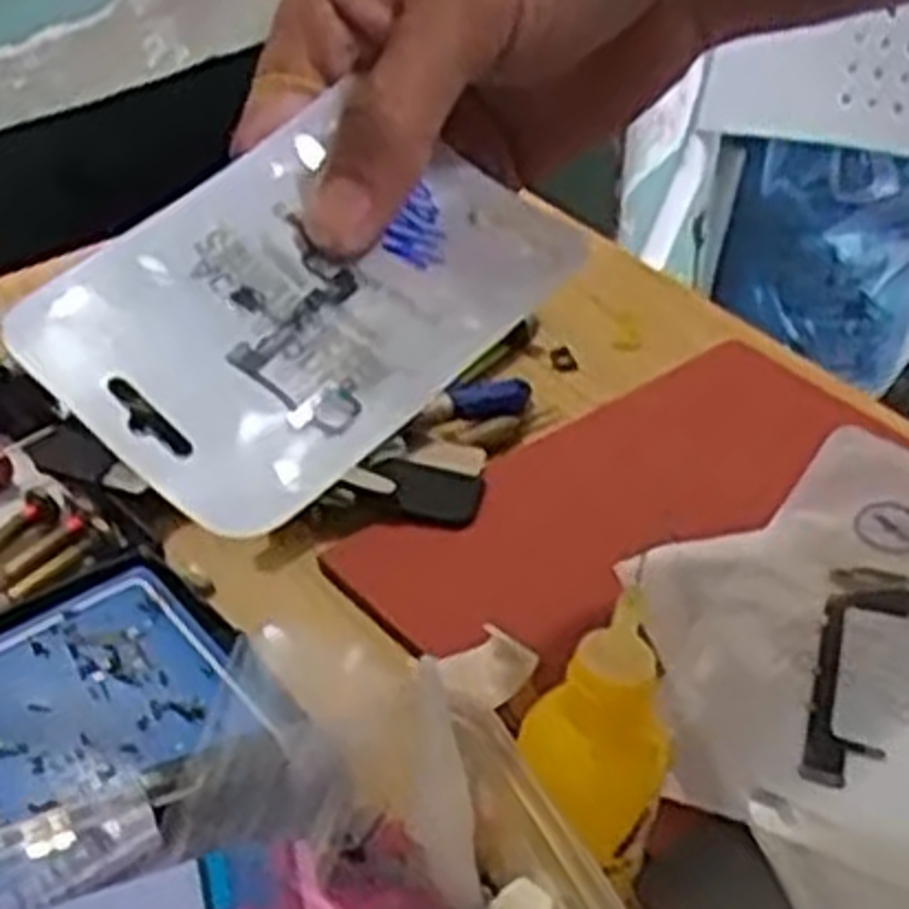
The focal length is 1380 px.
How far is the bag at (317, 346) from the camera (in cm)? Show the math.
Opposite edges: (114, 457), (465, 162)
Real size ~ 10.4 cm
Apparent size = sqrt((465 - 114)**2 + (457 - 162)**2) = 459 px
Depth = focal length * real size / apparent size = 1380 * 10.4 / 459 = 31.3 cm
